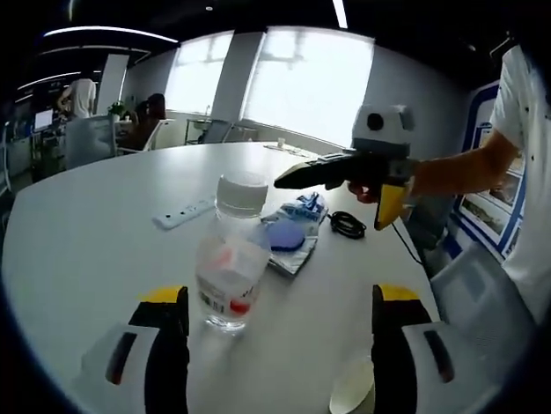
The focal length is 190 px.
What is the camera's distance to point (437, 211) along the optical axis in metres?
1.54

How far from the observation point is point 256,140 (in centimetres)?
266.5

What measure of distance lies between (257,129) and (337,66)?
1541mm

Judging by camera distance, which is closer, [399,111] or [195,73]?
[399,111]

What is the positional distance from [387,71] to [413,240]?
2133 mm

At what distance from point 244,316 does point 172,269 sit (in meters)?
0.15

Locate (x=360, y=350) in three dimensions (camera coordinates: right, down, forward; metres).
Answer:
(0.111, 0.191, 0.172)

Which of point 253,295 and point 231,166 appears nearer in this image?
point 253,295

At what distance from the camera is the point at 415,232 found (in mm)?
1571

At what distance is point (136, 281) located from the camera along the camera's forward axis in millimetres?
187

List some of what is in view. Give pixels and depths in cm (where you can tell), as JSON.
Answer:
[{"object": "white power strip", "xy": [183, 213], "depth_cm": 36.5}, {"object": "black coiled cable", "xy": [348, 224]}, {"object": "white round table", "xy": [99, 235]}, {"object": "white paper cup", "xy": [354, 391]}, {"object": "clear plastic water bottle", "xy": [230, 261]}]

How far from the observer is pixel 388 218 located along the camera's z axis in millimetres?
120

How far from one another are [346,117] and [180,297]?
2.59 metres

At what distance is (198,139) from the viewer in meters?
2.63

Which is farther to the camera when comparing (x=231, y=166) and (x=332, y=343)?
(x=231, y=166)

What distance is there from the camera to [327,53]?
1886 mm

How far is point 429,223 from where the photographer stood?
5.261 ft

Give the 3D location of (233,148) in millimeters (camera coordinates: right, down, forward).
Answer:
(-270, -376, 1133)
